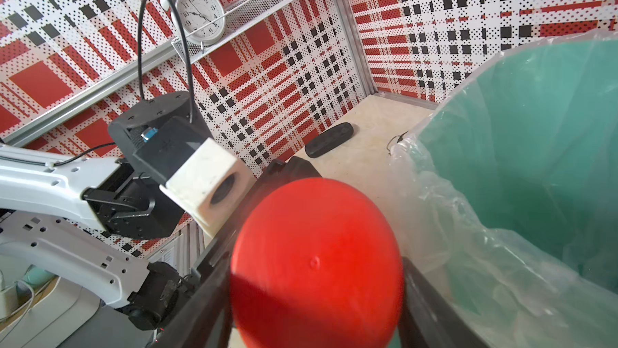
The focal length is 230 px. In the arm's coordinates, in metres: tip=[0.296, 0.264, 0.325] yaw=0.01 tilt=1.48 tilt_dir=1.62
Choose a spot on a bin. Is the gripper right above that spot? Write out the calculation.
Bin: pixel (551, 125)
Spot straight below the gripper: (314, 280)
Gap right in the image ≈ 0.231 m
Gap up in the image ≈ 0.173 m
Image right, in the arm's axes = (cos(yaw), sin(yaw)) = (cos(0.01), sin(0.01)) = (1.000, 0.010)
Image up, in the arm's axes = (-sin(yaw), cos(yaw)) = (-0.010, 1.000)
Move = gap right × image right + gap up × image up = 0.231 × (1.000, 0.010) + 0.173 × (-0.010, 1.000) = (0.229, 0.175) m
Target = tip + move = (0.296, 0.264) + (0.229, 0.175) = (0.525, 0.439) m
Length of the move = √(0.229² + 0.175²) = 0.288 m
Lined up (within 0.02 m)? 0.288 ≥ 0.02, so no
